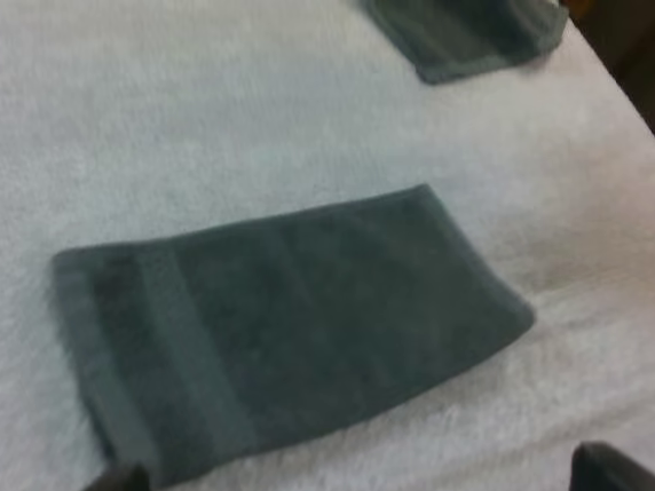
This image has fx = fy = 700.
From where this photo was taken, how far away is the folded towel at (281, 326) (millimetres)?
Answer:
Approximately 422mm.
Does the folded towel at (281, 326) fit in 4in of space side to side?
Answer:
No.
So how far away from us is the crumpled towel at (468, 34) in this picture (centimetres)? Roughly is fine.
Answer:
Approximately 58cm.
